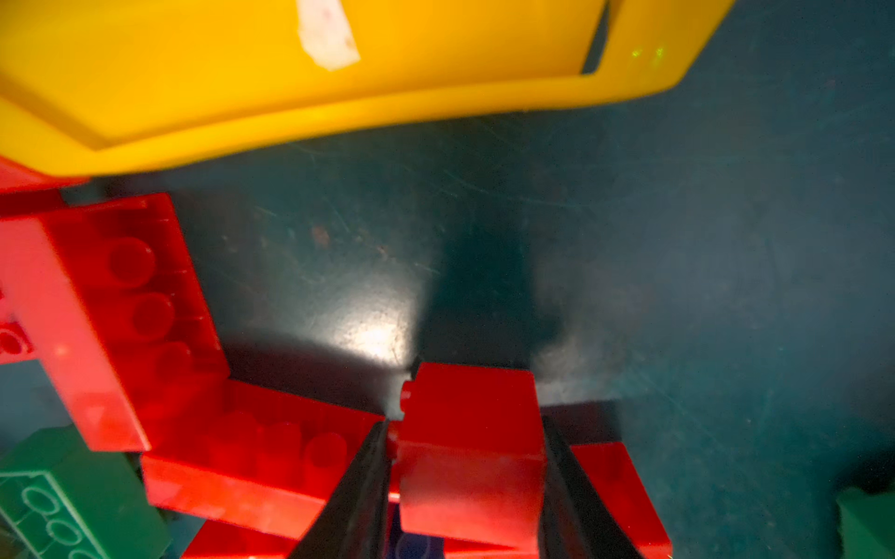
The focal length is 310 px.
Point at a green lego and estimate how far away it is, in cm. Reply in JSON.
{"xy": [76, 509], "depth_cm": 11.1}
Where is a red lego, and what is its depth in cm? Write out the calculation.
Position in the image: (470, 462)
Endpoints: (395, 450), (545, 462)
Apparent span = sqrt((545 - 395)^2 + (462 - 450)^2) = 150 px
Actual span: about 3.6 cm
Depth = focal length * actual span / apparent span = 310 * 3.6 / 150 = 7.4 cm
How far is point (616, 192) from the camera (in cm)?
8.8
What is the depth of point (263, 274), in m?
0.103
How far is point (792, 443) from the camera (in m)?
0.110
